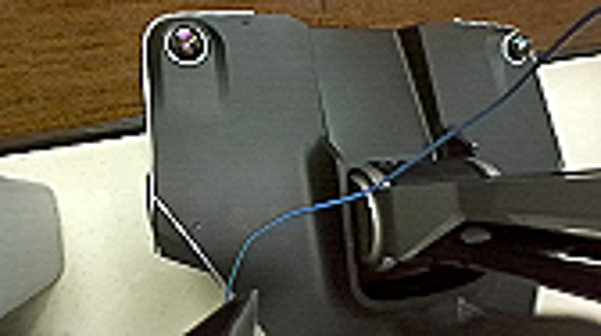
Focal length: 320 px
Estimate how far from the lens the spot at (413, 226) is.
about 319 mm
I'm wondering how far the spot at (413, 226) is from the spot at (180, 162).
about 279 mm
Estimate the camera's range to the spot at (252, 44).
about 450 mm
please estimate depth for the spot at (295, 201)
about 415 mm
